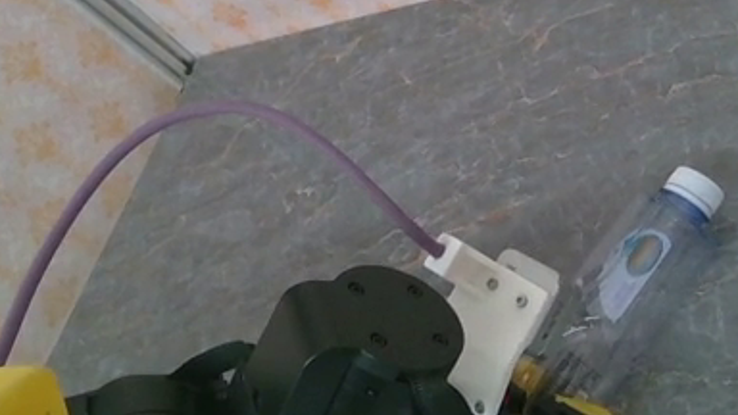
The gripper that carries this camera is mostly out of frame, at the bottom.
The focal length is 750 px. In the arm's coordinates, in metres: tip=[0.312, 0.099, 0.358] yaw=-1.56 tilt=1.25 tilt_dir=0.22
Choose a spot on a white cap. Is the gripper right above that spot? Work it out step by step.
White cap: pixel (692, 185)
Spot straight below the gripper: below the image
Gap right in the image ≈ -0.009 m
Gap up in the image ≈ 0.226 m
Image right, in the arm's axes = (cos(yaw), sin(yaw)) = (cos(-1.56), sin(-1.56)) = (0.011, -1.000)
Image up, in the arm's axes = (-sin(yaw), cos(yaw)) = (1.000, 0.011)
Move = gap right × image right + gap up × image up = -0.009 × (0.011, -1.000) + 0.226 × (1.000, 0.011) = (0.226, 0.011) m
New position = tip + move = (0.312, 0.099) + (0.226, 0.011) = (0.538, 0.110) m
Length of the move = √(0.226² + 0.011²) = 0.226 m
Lined up (within 0.02 m)? 0.226 ≥ 0.02, so no
